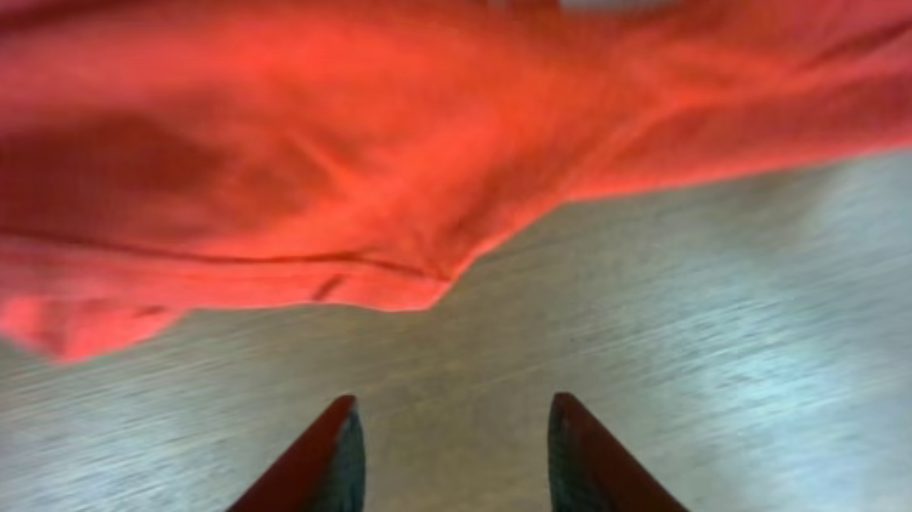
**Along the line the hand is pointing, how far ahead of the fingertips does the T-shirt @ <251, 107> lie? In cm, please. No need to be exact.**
I'd say 10 cm.

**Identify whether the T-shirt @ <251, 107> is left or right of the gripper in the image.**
For the T-shirt @ <251, 107>, it's left.

